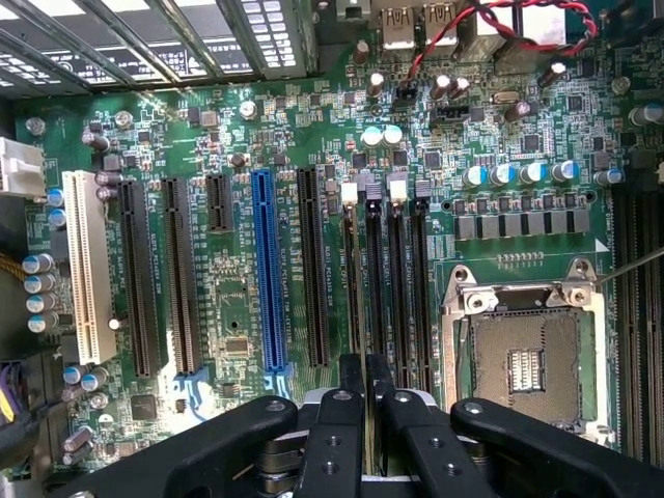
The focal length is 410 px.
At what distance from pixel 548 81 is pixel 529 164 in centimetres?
3.8

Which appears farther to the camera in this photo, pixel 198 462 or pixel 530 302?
pixel 530 302

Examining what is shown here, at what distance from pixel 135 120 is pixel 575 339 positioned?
23.1cm

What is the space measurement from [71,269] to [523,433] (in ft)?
0.651

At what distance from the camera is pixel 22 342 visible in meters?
0.188

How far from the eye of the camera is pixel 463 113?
179 millimetres

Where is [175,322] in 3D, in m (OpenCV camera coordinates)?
(-0.072, 0.032, 0.188)

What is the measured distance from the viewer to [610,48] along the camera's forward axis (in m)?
0.185

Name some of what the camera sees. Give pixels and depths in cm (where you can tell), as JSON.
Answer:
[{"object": "ram", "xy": [364, 443]}, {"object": "bare processor socket", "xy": [523, 364], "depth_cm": 19.1}]

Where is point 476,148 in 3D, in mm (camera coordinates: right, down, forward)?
(67, -48, 188)

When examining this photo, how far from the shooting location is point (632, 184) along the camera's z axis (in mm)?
182

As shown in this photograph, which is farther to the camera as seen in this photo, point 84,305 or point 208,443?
point 84,305

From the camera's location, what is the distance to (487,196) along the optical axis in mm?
189

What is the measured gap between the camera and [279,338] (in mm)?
187

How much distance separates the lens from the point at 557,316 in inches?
7.46

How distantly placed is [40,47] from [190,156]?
3.55 inches

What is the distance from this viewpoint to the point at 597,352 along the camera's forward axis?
0.190 m
